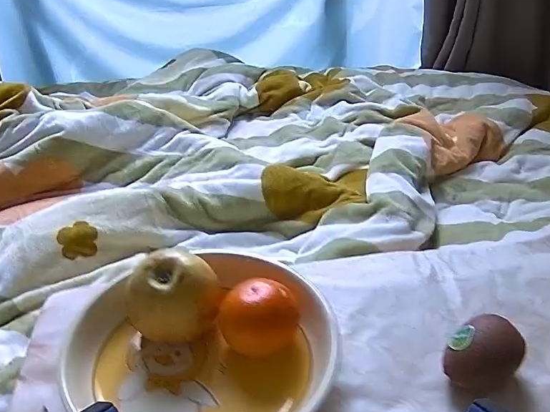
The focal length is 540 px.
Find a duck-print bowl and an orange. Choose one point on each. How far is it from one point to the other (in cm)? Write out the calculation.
Duck-print bowl: pixel (198, 405), depth ≈ 35.0 cm
Orange: pixel (257, 319), depth ≈ 35.7 cm
Gap across the image ≈ 7.1 cm
Depth gap = 35.7 - 35.0 = 0.7 cm
Total distance = √(gap across the image² + depth gap²) = √(7.1² + 0.7²) = 7.1 cm
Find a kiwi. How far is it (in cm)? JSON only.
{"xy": [484, 351], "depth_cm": 34.1}
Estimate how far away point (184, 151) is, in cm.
92.6
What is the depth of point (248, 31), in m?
1.42
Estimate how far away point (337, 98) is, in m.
1.11
